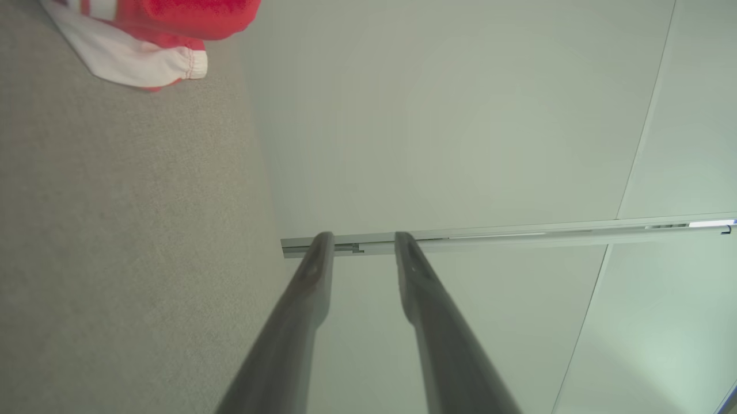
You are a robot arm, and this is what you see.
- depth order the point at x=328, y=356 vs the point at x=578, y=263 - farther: the point at x=328, y=356
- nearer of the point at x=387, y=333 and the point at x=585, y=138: the point at x=585, y=138
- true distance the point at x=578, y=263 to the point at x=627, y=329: 27 cm
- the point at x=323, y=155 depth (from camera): 67 cm
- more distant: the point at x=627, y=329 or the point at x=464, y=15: the point at x=627, y=329
